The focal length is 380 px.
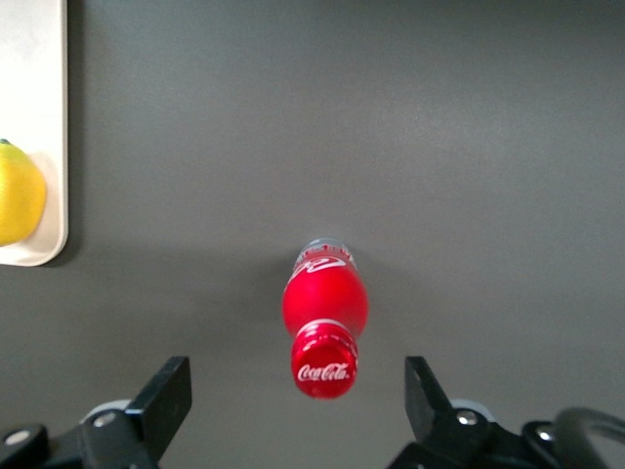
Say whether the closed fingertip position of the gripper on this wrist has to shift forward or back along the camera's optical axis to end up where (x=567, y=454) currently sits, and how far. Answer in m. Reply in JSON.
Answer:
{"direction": "back", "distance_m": 0.074}

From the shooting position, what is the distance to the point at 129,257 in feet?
1.08

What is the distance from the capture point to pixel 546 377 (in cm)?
33.9

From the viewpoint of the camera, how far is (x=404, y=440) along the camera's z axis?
350 millimetres

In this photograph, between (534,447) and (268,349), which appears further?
(268,349)

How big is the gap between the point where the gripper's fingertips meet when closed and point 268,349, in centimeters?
19.4

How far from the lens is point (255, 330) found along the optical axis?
0.34 metres

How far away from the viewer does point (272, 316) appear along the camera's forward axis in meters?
0.33

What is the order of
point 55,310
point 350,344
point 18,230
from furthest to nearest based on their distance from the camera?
point 55,310 > point 18,230 > point 350,344

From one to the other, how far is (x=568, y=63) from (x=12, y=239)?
47.4 cm

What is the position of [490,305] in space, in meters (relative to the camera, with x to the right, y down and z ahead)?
(0.153, 0.062, 0.331)

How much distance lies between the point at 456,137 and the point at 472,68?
0.182 feet

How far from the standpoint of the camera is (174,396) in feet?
0.42

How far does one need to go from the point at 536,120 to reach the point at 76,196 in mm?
394

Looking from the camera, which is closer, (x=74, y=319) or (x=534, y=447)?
(x=534, y=447)

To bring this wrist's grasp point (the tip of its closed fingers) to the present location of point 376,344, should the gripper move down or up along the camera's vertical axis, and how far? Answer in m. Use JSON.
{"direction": "down", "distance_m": 0.045}

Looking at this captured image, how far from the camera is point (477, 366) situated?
33.9cm

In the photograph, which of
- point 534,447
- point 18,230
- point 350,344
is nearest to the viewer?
point 534,447

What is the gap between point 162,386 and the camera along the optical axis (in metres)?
0.12

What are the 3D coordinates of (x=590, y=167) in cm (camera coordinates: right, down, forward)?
(23.0, -5.7, 31.3)

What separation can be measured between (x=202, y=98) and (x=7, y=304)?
0.26m

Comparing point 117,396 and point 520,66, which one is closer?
point 520,66

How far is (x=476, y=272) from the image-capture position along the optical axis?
0.33m

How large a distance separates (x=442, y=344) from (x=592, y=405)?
153 mm

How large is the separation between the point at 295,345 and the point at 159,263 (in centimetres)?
21.5

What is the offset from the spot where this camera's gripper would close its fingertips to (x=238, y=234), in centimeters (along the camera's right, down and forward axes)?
(-5.8, -5.3, 17.0)

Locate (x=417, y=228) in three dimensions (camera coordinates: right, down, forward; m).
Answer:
(0.086, -0.006, 0.322)
